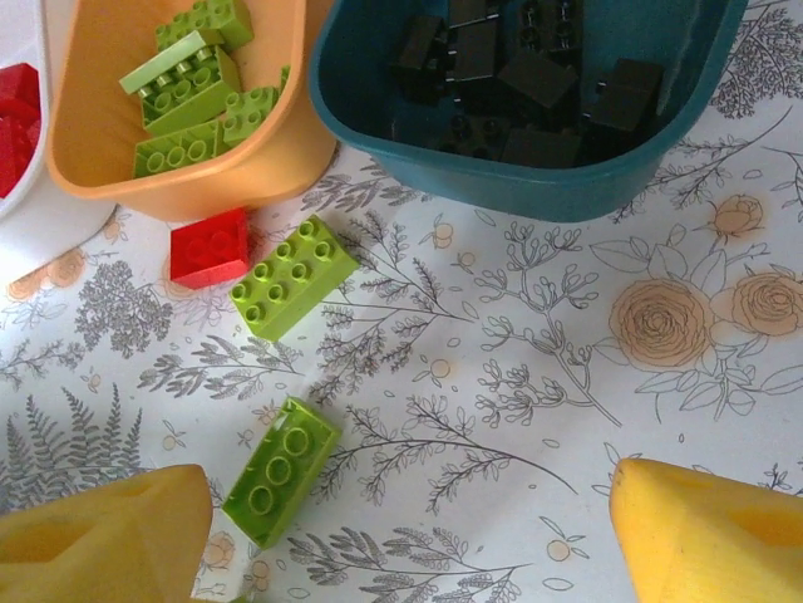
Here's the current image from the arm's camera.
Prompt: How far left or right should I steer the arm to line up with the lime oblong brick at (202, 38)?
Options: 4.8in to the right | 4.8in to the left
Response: 4.8in to the left

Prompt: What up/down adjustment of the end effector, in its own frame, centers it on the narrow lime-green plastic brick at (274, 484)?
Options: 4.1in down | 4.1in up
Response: 4.1in down

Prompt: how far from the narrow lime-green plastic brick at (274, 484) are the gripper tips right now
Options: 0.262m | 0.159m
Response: 0.159m

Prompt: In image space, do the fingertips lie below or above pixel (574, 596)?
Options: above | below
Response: above

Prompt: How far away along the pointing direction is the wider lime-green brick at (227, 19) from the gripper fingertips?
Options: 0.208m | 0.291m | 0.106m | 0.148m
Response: 0.291m

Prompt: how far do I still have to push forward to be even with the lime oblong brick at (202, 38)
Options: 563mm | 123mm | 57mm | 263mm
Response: 263mm

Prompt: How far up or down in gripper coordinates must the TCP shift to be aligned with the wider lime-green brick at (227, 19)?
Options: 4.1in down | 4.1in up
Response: 4.1in up

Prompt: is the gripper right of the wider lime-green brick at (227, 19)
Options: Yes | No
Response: Yes

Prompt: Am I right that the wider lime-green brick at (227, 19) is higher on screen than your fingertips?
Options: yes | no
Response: yes

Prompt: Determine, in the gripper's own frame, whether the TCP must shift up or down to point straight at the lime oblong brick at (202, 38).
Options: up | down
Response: up

